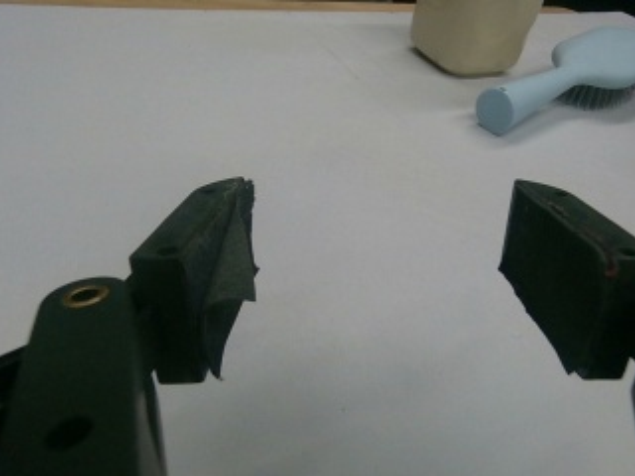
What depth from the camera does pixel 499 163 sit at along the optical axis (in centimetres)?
25.6

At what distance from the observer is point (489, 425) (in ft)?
0.44

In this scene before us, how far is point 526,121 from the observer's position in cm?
30.4

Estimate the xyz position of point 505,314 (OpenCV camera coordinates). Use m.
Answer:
(0.077, 0.031, 0.170)

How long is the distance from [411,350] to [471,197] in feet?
0.36

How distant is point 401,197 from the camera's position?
0.22m

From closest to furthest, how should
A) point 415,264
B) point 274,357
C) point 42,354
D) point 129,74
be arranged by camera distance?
point 42,354 < point 274,357 < point 415,264 < point 129,74

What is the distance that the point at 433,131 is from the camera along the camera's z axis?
27.6 centimetres

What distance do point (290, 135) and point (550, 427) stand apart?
0.637ft

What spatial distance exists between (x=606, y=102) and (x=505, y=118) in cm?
14.2

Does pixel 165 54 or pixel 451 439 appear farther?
pixel 165 54

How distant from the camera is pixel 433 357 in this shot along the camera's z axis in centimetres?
15.2

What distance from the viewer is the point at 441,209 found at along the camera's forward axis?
0.711 feet

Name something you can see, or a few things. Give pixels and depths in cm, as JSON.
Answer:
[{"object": "brush", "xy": [574, 82], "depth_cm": 30.7}]

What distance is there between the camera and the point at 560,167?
0.859 feet

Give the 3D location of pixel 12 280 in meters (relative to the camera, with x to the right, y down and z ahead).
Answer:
(-0.106, 0.015, 0.160)

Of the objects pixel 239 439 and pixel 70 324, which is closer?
pixel 70 324

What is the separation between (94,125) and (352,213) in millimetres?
147
